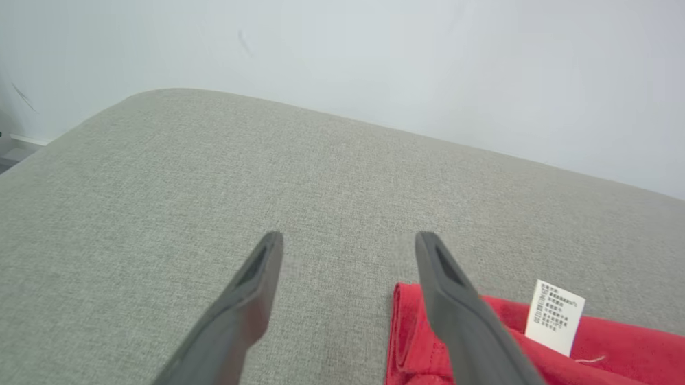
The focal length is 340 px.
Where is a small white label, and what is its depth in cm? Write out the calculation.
Position in the image: (557, 305)
Endpoints: (545, 345), (561, 289)
Apparent size = sqrt((561 - 545)^2 + (345 - 289)^2) = 58 px
Actual size ≈ 2.9 cm
Depth = focal length * actual size / apparent size = 340 * 2.9 / 58 = 17.0 cm
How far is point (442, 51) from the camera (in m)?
0.510
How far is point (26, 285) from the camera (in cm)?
17.9
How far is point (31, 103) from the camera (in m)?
0.641
